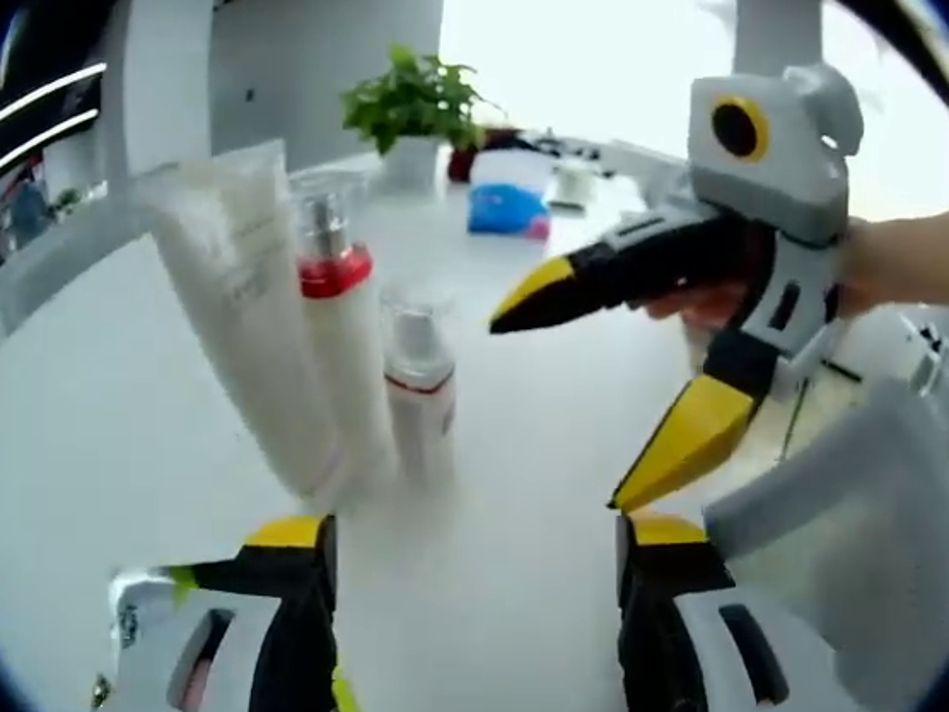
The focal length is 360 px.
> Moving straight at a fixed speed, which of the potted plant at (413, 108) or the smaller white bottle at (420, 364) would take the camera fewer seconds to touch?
the smaller white bottle
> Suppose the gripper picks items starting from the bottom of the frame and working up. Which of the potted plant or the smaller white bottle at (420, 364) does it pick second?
the potted plant
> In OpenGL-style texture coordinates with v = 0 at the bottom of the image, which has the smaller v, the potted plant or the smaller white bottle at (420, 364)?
the smaller white bottle
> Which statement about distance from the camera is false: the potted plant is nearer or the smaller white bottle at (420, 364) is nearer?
the potted plant is nearer
